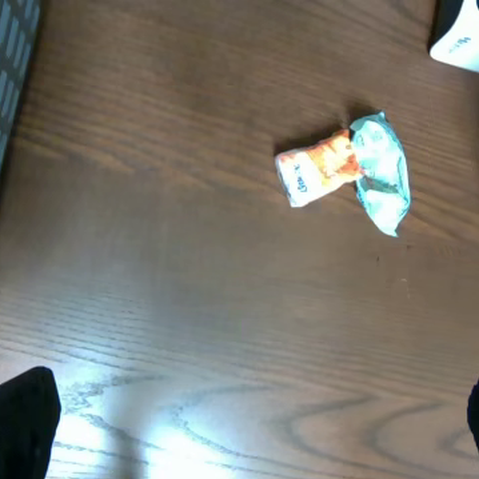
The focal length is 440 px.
Question: Hit the teal packet at (x=383, y=182) from its right side, as seen in the image: would it move toward the picture's middle?
Answer: Yes.

Question: Taking x to grow rightward, would the offset dx = x_centre - x_object for the teal packet at (x=383, y=182) be negative or positive?
Answer: Negative.

